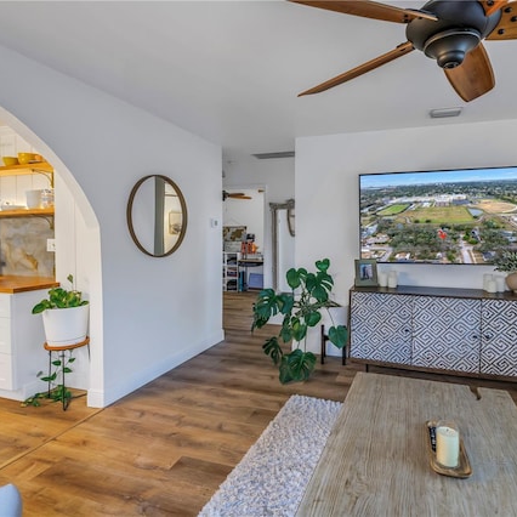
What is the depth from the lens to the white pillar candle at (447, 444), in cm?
138.2
